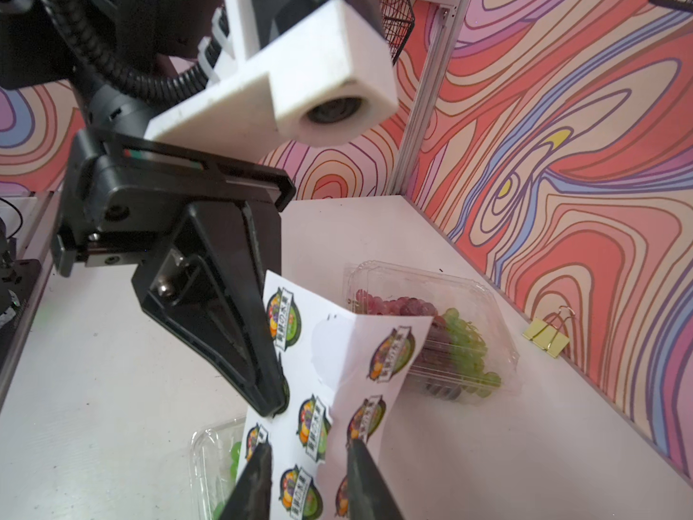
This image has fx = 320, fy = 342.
the white sticker sheet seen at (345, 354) side relative to gripper (left/right):
Right
measured fingertip distance to the small label seen at (304, 479):
4 centimeters
the white sticker sheet offset from the jaw tips along pointing direction:
2 centimeters
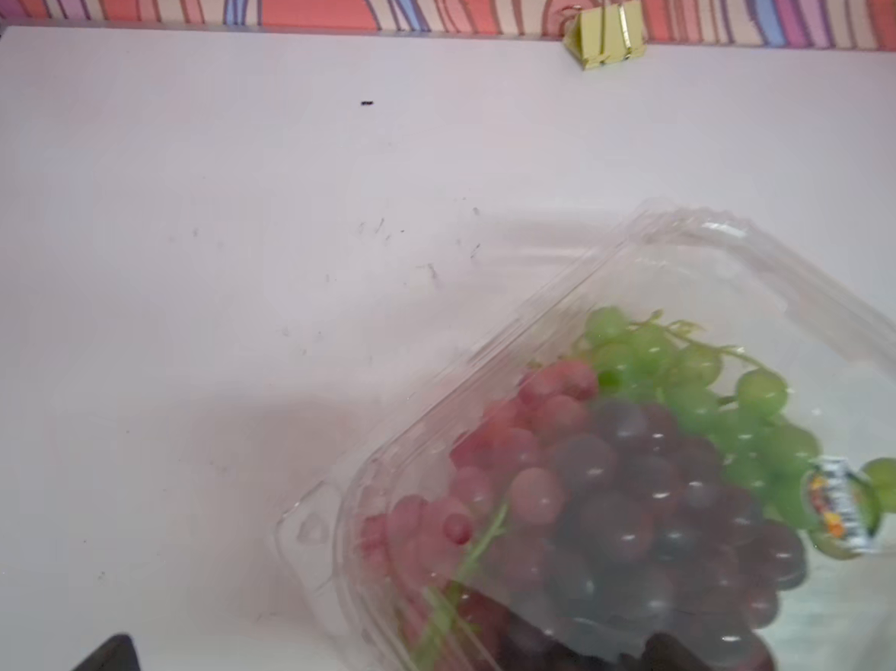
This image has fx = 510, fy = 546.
the yellow binder clip side relative to gripper (left/right):
Right
the yellow binder clip offset from the jaw tips along pointing direction:
37 centimeters
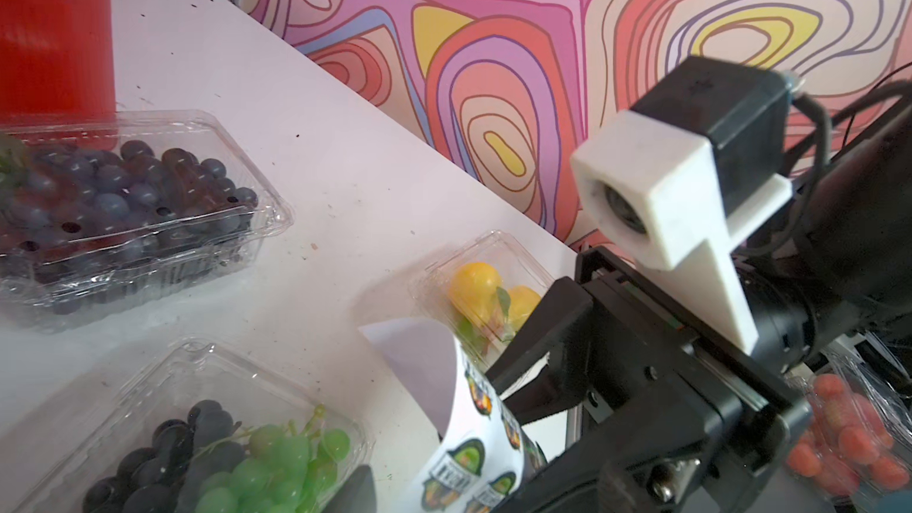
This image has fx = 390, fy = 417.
the large grape box seen at (88, 216) side relative to gripper (left/right):
Left
the large grape box seen at (88, 216) offset from the jaw tips along pointing direction:
16 centimeters
